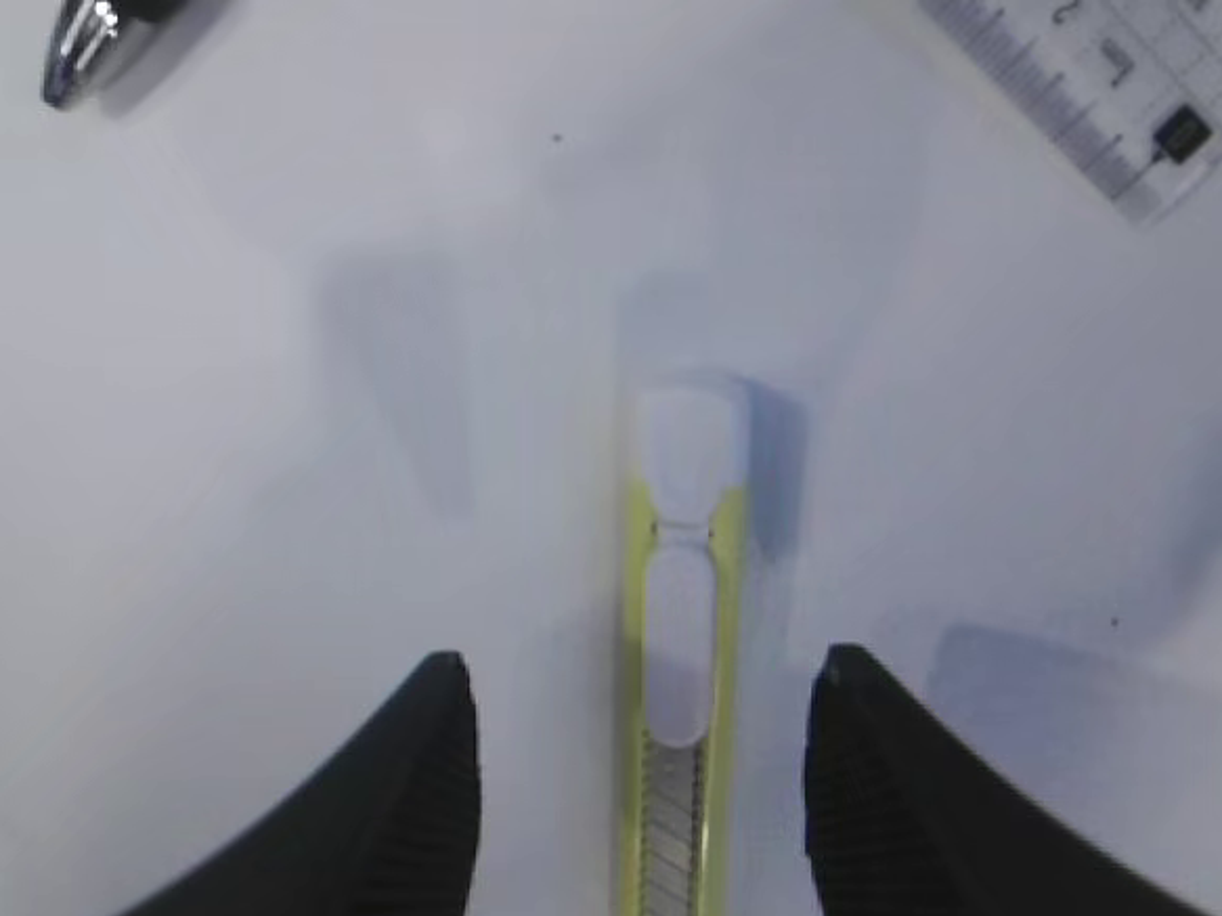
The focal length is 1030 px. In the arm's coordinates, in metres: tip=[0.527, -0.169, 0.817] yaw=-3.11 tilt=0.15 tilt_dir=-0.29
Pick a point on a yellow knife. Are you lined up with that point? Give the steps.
Yellow knife: pixel (678, 694)
Spot straight below the gripper: (645, 634)
Error right in the image ≈ 0.005 m
Error up in the image ≈ -0.008 m
Image right, in the arm's axes = (cos(yaw), sin(yaw)) = (cos(-3.11), sin(-3.11)) = (-1.000, -0.032)
Image up, in the arm's axes = (-sin(yaw), cos(yaw)) = (0.032, -1.000)
Move = error right × image right + error up × image up = 0.005 × (-1.000, -0.032) + (-0.008) × (0.032, -1.000) = (-0.005, 0.008) m
Goal = tip + move = (0.527, -0.169) + (-0.005, 0.008) = (0.522, -0.161) m
Length of the move = √((-0.005)² + 0.008²) = 0.009 m
Lined up (within 0.02 m)? 0.009 < 0.02, so yes
